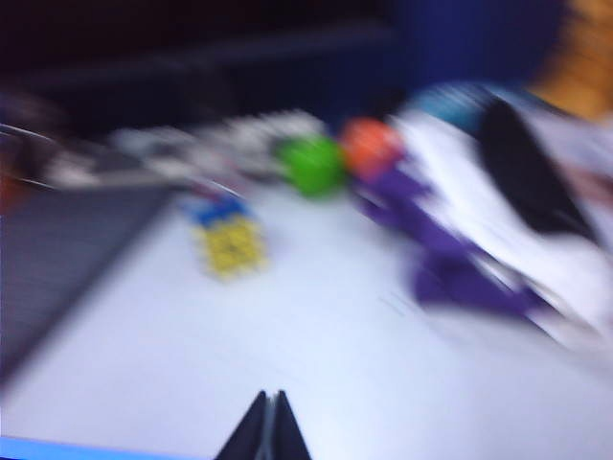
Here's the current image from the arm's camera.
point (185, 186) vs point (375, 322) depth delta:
30 cm.
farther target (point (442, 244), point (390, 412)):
Point (442, 244).
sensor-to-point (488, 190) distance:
40 cm.
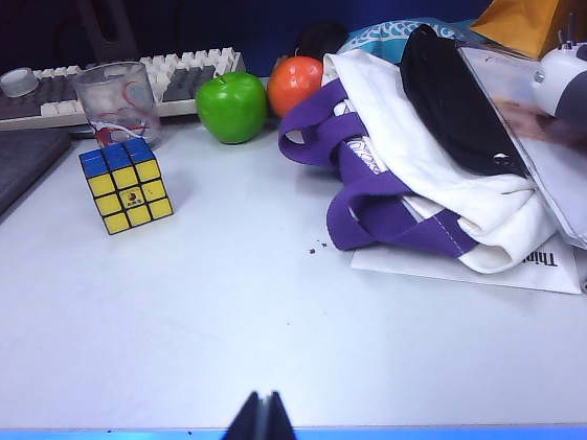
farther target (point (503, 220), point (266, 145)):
Point (266, 145).
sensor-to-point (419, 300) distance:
31 cm.
